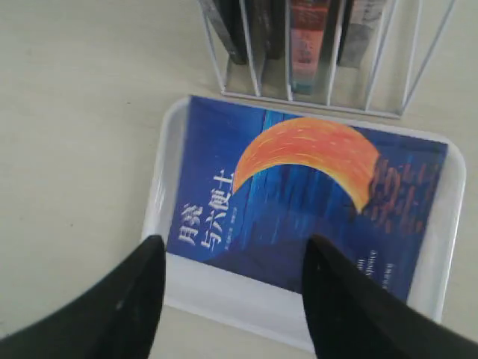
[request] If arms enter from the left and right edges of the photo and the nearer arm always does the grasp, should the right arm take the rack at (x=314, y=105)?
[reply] yes
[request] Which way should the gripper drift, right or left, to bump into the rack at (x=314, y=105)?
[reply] right
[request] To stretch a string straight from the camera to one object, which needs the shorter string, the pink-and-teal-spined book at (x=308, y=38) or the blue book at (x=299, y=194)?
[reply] the pink-and-teal-spined book
